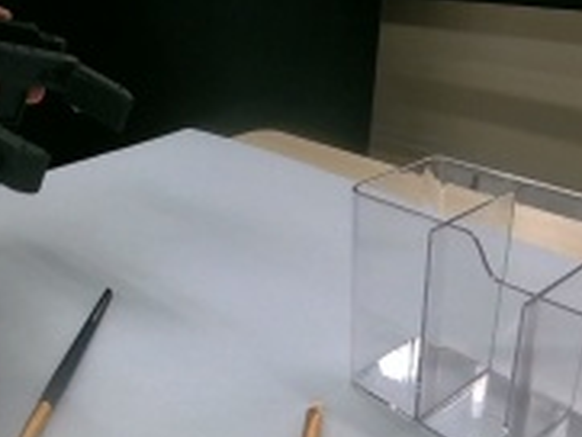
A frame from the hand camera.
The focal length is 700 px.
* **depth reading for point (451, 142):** 180 cm
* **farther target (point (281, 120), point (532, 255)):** Point (281, 120)
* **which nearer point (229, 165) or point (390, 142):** Point (229, 165)
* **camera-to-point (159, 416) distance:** 31 cm
